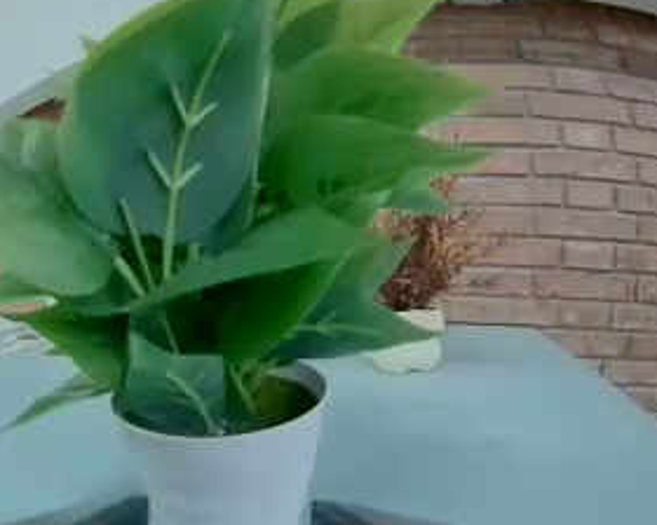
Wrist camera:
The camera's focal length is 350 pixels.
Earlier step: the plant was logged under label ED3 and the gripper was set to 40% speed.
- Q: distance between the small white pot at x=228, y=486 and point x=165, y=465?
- Approx. 1.0in
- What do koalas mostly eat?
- Koalas mostly eat eucalyptus leaves.
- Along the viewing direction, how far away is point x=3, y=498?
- Approx. 5.6in
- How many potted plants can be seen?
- Two potted plants
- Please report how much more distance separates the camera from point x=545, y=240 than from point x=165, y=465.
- Approx. 22.8in
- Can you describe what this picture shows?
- A leafy green plant in a white pot stands on a pale blue-green surface, with a smaller reddish-brown plant in a pale pot behind it and a brick wall in the background.
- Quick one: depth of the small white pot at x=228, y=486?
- Approx. 4.5in
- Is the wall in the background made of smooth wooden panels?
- No, the wall in the background is made of bricks.
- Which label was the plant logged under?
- The plant was logged under label ED3.
